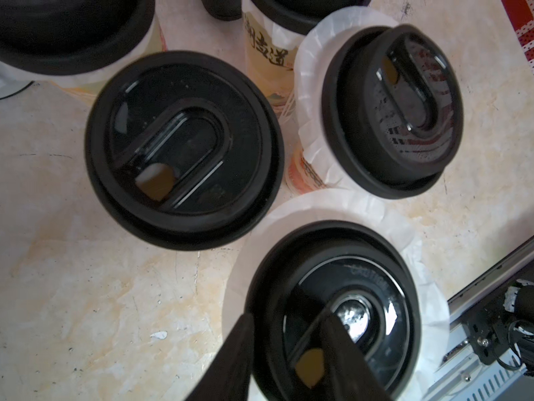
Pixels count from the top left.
If the jaws kept going straight ahead, would they pass within 3 centimeters of the leak-proof paper at (344, 207)? True or false?
false
How far above or below the gripper's pointing line does the black lid at (344, 263) sit in the in-hand camera in centimeters?
up: 2.1
How should I move, left or right, to get my gripper in line with the black lid at (344, 263)?
right
What's the fingertip-to-target distance if the target is the milk tea cup at (267, 69) in centimeters? Leave out the unit.
16.7
what is distance of the black lid at (344, 263) to the camera
(in centimeters) Leave out the unit.
9.6
How far in the gripper's pointing direction does the leak-proof paper at (344, 207) lie beyond the fingertips in centimeters? Leave out the unit.
4.2
